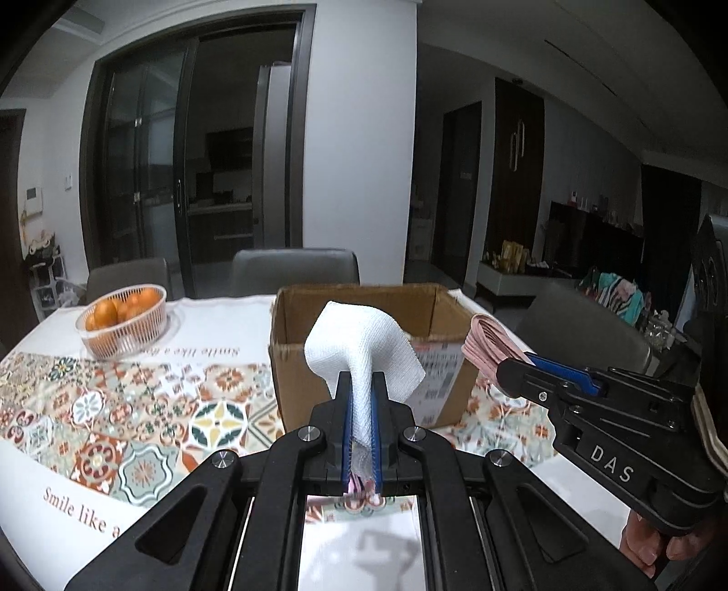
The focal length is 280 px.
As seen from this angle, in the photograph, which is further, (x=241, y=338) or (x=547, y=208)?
(x=547, y=208)

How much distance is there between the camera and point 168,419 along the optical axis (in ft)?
1.024

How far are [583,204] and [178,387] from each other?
3821 mm

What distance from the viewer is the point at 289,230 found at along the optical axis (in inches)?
58.04

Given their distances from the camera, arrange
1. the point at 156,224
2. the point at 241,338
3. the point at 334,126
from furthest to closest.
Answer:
1. the point at 156,224
2. the point at 334,126
3. the point at 241,338

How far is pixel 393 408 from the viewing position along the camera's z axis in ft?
0.298

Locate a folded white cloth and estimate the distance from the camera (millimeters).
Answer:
[359,358], 123 millimeters

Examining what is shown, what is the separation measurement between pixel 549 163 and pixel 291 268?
116.96 inches

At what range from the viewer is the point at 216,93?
7.716 feet

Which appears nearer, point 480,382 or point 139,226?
point 480,382

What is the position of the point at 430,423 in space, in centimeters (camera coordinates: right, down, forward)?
(8.9, 14.6, 33.1)

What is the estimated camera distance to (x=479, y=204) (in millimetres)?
2498

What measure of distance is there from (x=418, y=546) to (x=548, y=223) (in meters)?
3.025

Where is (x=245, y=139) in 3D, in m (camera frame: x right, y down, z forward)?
(-1.418, -2.088, 2.776)

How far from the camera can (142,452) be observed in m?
0.248

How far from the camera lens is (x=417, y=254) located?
369.4 cm

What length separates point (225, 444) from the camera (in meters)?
0.296

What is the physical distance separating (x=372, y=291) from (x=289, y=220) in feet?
3.925
